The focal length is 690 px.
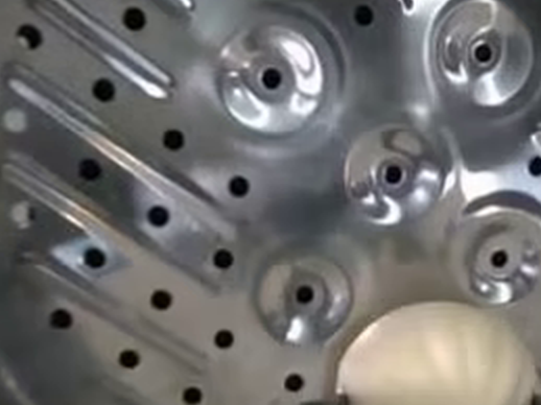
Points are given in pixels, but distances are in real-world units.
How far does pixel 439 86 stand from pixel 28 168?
13.2 centimetres

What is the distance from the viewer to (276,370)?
0.803 feet

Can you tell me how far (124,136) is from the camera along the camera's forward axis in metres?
0.231

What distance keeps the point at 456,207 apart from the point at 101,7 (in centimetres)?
12.9

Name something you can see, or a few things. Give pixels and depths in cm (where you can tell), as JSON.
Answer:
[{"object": "baozi", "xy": [437, 387]}, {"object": "tray", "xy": [151, 136], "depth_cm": 23.1}]

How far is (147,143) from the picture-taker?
0.232 metres

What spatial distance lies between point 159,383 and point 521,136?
0.151m

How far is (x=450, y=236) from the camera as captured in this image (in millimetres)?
239

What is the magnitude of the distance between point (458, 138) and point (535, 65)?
3.7 centimetres

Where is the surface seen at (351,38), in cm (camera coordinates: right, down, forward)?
(2.7, -5.3, 22.7)

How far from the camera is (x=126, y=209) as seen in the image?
23.5 cm

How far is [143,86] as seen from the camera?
22.8cm

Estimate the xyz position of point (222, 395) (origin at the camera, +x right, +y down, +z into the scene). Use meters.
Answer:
(-0.016, 0.068, 0.246)

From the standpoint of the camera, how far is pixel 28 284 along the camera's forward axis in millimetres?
234

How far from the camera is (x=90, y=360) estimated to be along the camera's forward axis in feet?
0.789
